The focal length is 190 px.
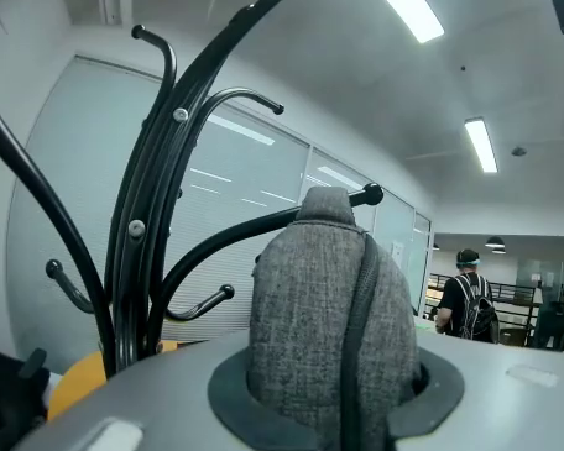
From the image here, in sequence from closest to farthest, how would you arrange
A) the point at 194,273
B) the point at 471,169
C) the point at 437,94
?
the point at 194,273 → the point at 437,94 → the point at 471,169

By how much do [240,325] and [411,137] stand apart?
9.864 feet

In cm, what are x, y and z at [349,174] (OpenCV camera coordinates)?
(68.9, -54.2, 182.4)

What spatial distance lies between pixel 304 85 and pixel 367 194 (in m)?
1.923

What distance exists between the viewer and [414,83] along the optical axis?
1.415 metres

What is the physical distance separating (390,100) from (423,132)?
0.697 metres

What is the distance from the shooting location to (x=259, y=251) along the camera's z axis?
1402 millimetres

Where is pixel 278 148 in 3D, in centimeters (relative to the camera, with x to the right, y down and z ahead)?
(-4.1, -62.5, 148.3)

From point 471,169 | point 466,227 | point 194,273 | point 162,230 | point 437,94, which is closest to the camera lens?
point 162,230

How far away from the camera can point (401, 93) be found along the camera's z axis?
5.277 ft

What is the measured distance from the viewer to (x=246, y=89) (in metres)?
0.217

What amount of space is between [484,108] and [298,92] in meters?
2.146

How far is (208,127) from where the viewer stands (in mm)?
1251

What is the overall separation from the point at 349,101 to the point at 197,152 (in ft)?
5.582

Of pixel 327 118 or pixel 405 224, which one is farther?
pixel 405 224

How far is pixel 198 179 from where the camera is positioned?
4.061 feet

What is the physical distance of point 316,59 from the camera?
155.8 cm

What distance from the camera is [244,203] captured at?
1369mm

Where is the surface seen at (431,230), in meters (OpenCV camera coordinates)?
(2.755, 0.087, 2.765)

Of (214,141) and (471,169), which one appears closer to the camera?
(214,141)

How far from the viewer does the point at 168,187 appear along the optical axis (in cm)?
14.6

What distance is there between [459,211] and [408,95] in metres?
2.397

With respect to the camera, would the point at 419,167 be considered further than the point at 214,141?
Yes
